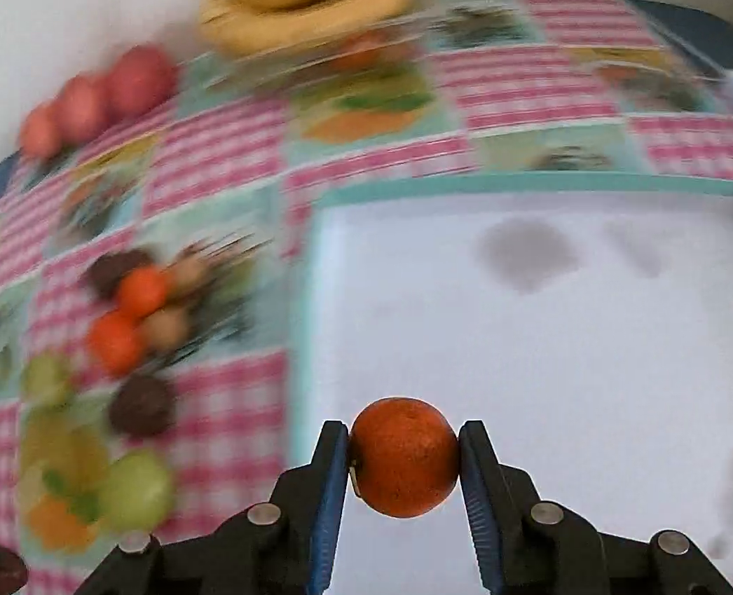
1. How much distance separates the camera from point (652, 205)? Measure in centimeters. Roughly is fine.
22
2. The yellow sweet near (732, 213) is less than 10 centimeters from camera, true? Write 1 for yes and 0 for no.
Can't see any yellow sweet
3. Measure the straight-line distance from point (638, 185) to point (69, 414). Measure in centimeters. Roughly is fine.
40
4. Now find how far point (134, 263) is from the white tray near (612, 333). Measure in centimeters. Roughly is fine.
29
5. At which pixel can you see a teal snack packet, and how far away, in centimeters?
No teal snack packet in view
